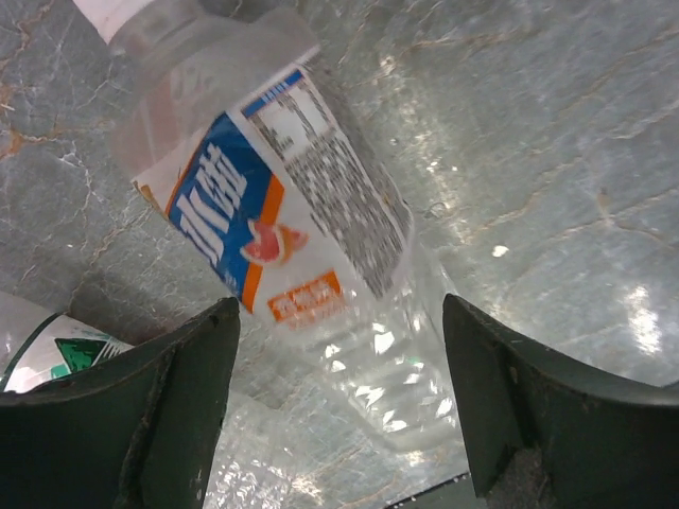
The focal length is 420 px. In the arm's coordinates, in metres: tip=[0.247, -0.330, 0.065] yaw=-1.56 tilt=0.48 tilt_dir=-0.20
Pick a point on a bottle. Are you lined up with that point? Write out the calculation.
Bottle: pixel (239, 138)
Going straight down, the gripper lands at: (340, 310)
Gap right in the image: about -0.026 m
Gap up in the image: about 0.063 m
Image right, in the arm's axes = (cos(yaw), sin(yaw)) = (cos(-1.56), sin(-1.56)) = (0.011, -1.000)
Image up, in the arm's axes = (-sin(yaw), cos(yaw)) = (1.000, 0.011)
Move = gap right * image right + gap up * image up = -0.026 * (0.011, -1.000) + 0.063 * (1.000, 0.011) = (0.063, 0.027) m
Goal = tip + move = (0.247, -0.330) + (0.063, 0.027) = (0.310, -0.303) m
Length of the move = sqrt(0.063^2 + 0.027^2) = 0.069 m
Lined up (within 0.02 m)? 0.069 >= 0.02, so no
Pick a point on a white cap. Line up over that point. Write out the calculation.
White cap: pixel (107, 15)
Going straight down, the gripper lands at: (340, 310)
Gap right in the image: about -0.060 m
Gap up in the image: about 0.093 m
Image right, in the arm's axes = (cos(yaw), sin(yaw)) = (cos(-1.56), sin(-1.56)) = (0.011, -1.000)
Image up, in the arm's axes = (-sin(yaw), cos(yaw)) = (1.000, 0.011)
Move = gap right * image right + gap up * image up = -0.060 * (0.011, -1.000) + 0.093 * (1.000, 0.011) = (0.092, 0.061) m
Goal = tip + move = (0.247, -0.330) + (0.092, 0.061) = (0.339, -0.269) m
Length of the move = sqrt(0.092^2 + 0.061^2) = 0.110 m
Lined up already (within 0.02 m)? 0.110 >= 0.02, so no
